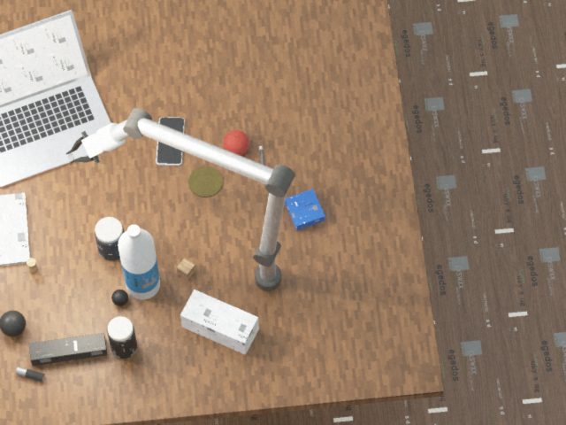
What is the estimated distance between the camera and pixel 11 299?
524.9 cm

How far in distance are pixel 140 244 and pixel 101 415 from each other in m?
0.446

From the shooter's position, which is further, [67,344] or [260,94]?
[260,94]

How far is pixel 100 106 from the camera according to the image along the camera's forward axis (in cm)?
548.4

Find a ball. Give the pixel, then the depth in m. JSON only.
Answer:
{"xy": [12, 323], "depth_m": 5.150}

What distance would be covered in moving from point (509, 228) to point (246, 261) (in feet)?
4.219

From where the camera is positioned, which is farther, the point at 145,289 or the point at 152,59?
the point at 152,59

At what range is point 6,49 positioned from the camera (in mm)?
5398

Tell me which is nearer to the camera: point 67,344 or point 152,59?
point 67,344

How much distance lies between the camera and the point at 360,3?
563.2 centimetres

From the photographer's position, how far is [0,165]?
5.409 m

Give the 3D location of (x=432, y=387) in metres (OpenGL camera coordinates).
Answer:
(0.373, -0.434, -5.129)

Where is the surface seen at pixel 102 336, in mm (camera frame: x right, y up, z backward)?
(-452, -311, -5159)

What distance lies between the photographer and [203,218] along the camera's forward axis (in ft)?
17.539

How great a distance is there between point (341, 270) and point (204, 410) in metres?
0.512

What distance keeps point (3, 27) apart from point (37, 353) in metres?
0.985

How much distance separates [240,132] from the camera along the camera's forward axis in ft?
17.691

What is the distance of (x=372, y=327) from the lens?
5203mm
